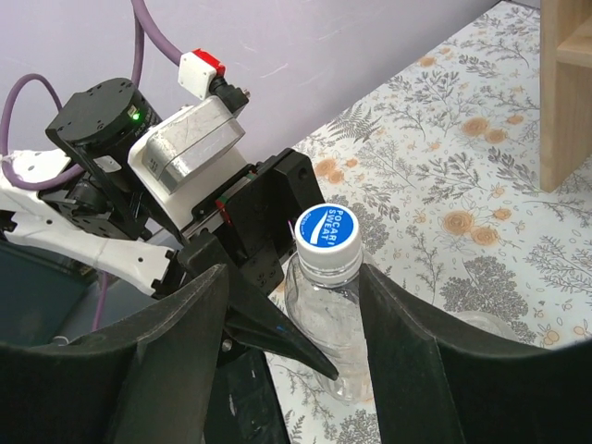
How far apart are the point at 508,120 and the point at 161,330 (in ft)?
2.036

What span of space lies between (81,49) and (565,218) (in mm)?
733

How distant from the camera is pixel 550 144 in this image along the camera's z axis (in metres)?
0.401

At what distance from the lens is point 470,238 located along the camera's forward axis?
0.482 metres

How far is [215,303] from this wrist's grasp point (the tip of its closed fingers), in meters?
0.038

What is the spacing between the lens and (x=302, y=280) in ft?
0.623

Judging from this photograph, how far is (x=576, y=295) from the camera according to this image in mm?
389

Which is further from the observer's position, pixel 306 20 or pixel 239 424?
pixel 306 20

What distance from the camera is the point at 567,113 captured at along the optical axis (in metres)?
0.378

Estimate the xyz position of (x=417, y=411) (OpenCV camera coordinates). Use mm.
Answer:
(26, 39, 76)

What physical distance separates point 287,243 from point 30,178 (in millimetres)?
248

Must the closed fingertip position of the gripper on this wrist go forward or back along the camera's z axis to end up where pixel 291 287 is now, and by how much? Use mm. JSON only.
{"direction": "forward", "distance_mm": 58}

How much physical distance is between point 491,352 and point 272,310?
0.163 meters

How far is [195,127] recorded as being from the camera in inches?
6.44

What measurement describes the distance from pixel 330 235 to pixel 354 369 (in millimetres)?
107

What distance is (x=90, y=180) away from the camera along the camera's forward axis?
0.299m

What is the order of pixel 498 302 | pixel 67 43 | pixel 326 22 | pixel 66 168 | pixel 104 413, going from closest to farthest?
pixel 104 413 < pixel 66 168 < pixel 498 302 < pixel 67 43 < pixel 326 22

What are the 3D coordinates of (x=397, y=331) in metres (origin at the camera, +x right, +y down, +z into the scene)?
(0.025, 0.027, 0.091)

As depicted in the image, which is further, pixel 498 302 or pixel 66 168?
pixel 498 302

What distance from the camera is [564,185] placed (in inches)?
18.08

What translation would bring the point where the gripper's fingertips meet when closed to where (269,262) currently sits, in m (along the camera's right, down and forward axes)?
(-0.017, 0.006, 0.105)

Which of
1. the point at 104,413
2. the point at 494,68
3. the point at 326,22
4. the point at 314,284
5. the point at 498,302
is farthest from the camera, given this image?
the point at 326,22

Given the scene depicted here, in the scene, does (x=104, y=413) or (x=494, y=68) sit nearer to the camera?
(x=104, y=413)

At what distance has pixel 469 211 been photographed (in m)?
0.503

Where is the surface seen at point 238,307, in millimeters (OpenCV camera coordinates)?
(-33, 46, 207)

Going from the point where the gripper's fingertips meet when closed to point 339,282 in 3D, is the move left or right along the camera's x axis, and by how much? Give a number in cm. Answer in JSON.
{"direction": "right", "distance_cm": 2.2}

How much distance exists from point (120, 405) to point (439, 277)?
468 mm
